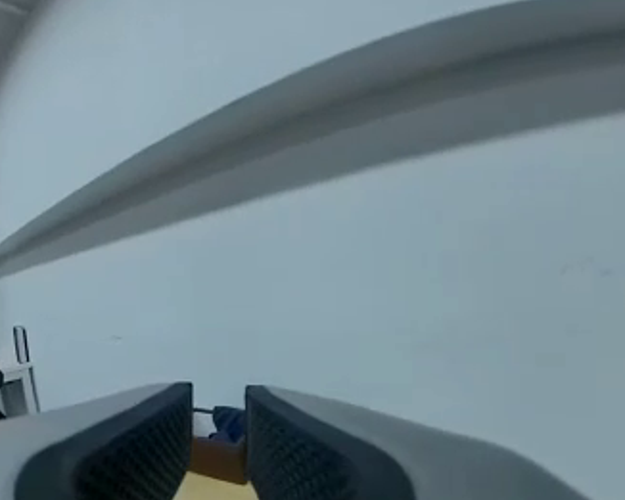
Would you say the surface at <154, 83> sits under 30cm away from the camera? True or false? False.
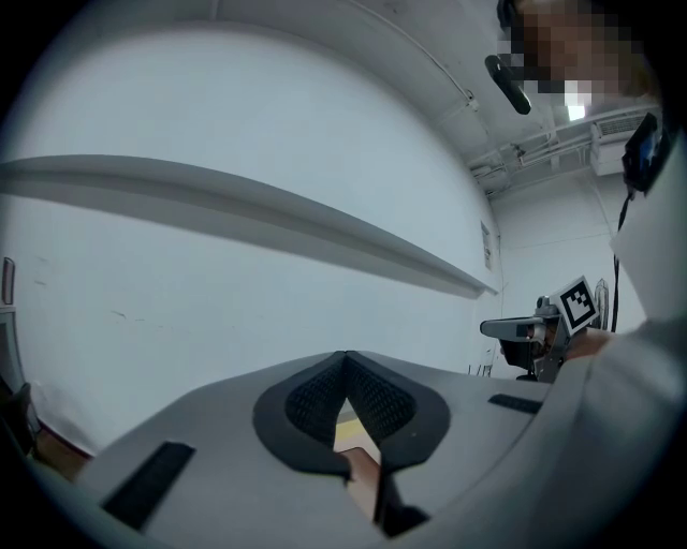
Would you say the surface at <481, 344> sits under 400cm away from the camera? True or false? True.
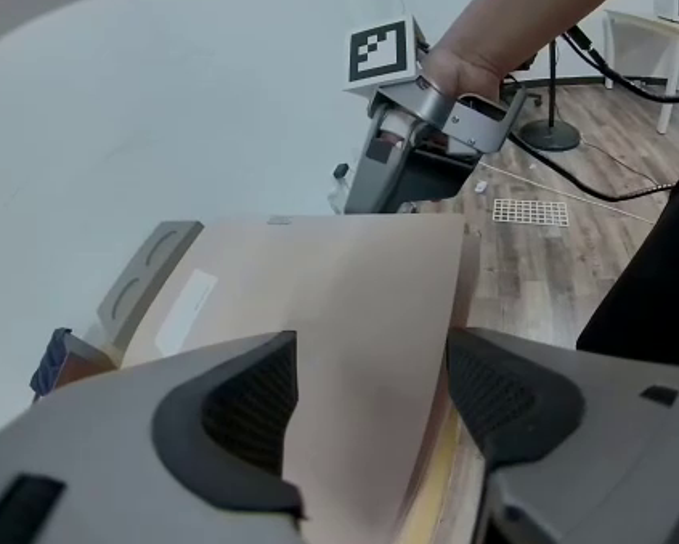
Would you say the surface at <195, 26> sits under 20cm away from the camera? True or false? False.
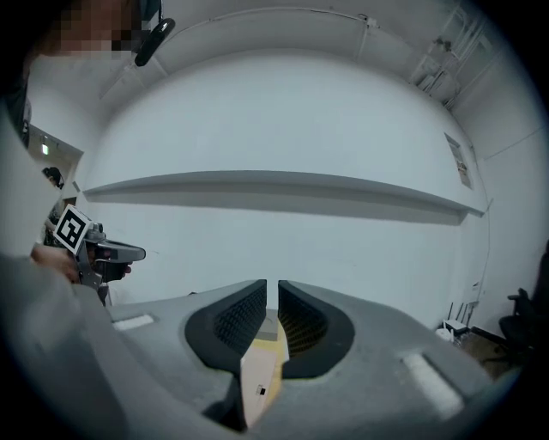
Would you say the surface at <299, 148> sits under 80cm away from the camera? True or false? True.
